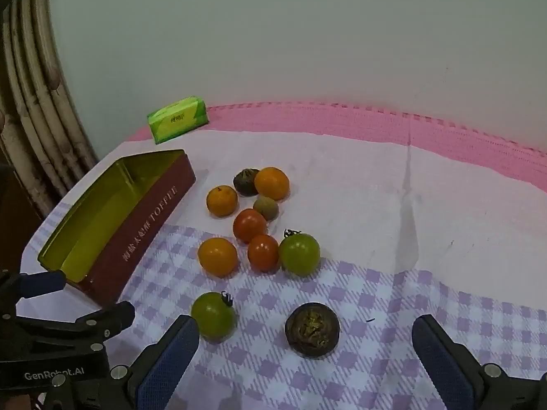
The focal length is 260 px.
The distance of the dark wrinkled fruit located at (312,329) from the green tomato located at (213,316) is about 7.3 centimetres.
The dark wrinkled fruit is approximately 4.0 centimetres in width.
